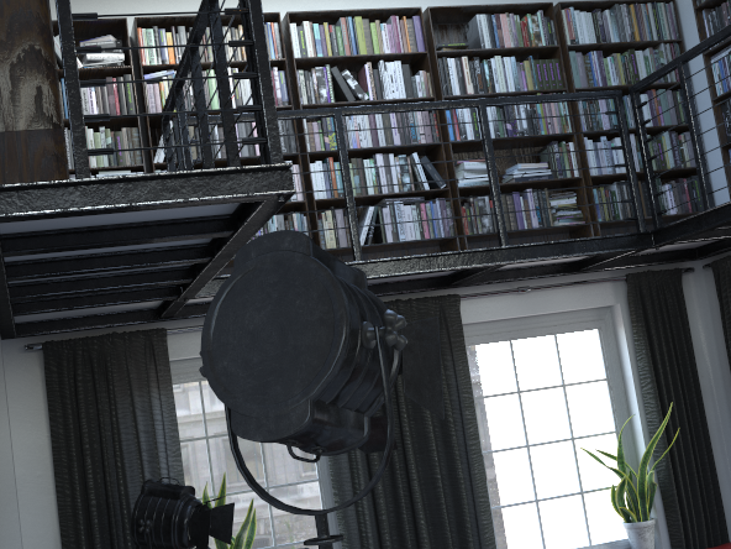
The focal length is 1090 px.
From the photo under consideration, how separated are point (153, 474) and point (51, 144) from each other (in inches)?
125

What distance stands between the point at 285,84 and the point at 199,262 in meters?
2.31

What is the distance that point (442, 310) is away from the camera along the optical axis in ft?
21.9

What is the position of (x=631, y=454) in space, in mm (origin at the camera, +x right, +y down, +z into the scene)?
(1721, 1163, 7125)

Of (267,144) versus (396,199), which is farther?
(396,199)

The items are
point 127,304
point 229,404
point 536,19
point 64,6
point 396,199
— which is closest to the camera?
point 229,404

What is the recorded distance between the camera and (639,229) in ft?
20.4

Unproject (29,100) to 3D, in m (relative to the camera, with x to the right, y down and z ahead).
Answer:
(-0.99, -0.51, 3.19)

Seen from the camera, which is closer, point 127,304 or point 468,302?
point 127,304

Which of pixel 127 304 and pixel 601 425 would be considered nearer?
pixel 127 304

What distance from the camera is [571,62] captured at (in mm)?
7010

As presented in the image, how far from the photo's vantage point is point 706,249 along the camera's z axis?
7.20 meters

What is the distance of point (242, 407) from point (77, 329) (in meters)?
4.37

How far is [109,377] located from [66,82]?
312 cm

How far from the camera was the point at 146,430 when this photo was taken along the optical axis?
6.03 meters

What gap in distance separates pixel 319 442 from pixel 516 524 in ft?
16.9

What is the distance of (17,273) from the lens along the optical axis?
4.15 meters

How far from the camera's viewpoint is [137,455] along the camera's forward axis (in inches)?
235

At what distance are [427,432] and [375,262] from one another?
51.0 inches

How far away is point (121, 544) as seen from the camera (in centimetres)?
593

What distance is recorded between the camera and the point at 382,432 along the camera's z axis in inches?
85.4

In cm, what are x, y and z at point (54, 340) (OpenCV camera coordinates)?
(-174, 37, 608)

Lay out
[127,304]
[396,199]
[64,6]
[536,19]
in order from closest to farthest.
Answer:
1. [64,6]
2. [127,304]
3. [396,199]
4. [536,19]
